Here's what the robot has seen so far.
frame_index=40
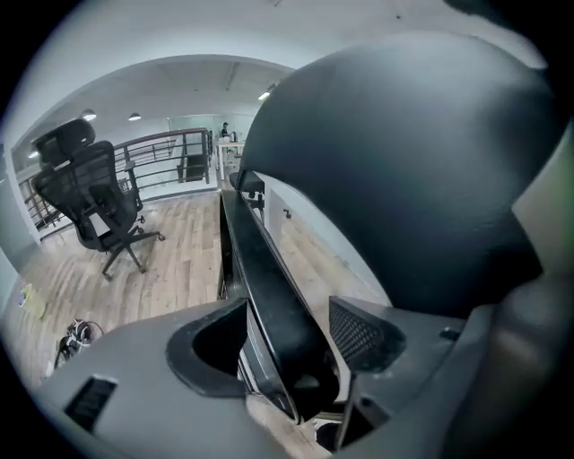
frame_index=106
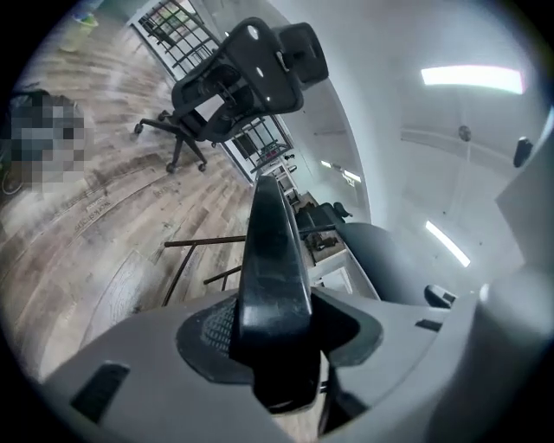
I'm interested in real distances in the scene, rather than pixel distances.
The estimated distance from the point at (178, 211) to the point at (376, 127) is 3397mm.
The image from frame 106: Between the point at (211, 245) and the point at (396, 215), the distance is 4694mm.
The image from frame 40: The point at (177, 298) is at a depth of 673mm.
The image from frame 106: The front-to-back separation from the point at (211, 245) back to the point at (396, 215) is 2386mm.
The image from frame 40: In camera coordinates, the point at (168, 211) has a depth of 1441mm.
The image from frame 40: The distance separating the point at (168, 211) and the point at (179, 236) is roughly 704mm.
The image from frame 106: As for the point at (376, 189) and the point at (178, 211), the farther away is the point at (376, 189).
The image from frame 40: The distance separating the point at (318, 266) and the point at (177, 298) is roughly 1047mm.
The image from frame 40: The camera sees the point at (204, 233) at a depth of 1198mm.
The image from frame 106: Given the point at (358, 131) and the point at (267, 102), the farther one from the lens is the point at (358, 131).
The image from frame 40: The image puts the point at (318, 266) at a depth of 1074mm.
